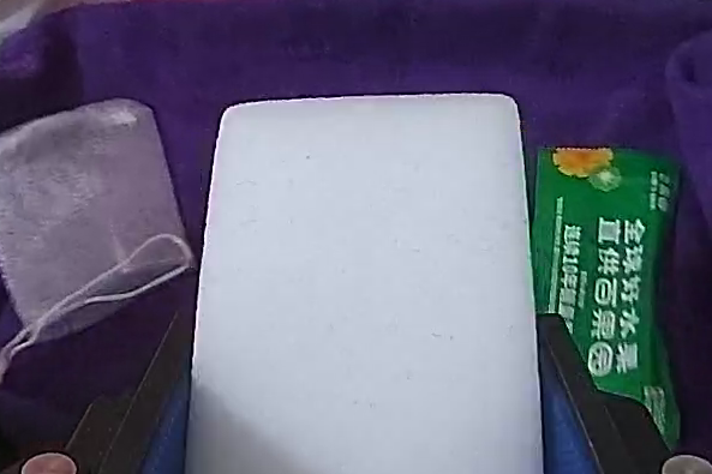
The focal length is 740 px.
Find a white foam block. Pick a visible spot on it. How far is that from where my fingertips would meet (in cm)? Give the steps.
Where the fingertips would meet: at (376, 346), depth ≈ 12.9 cm
White foam block: at (364, 423), depth ≈ 9.6 cm
Forward = object depth - fingertip depth = 9.6 - 12.9 = -3.3 cm
Right of the fingertips ≈ -0.2 cm
Down from the fingertips ≈ 0.2 cm
Total distance = √(forward² + right² + down²) = √((-3.3)² + (-0.2)² + 0.2²) = 3.3 cm
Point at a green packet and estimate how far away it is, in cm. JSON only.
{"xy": [604, 205], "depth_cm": 25.2}
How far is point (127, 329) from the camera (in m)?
0.265
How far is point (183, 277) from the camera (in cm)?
27.6
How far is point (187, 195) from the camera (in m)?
0.305
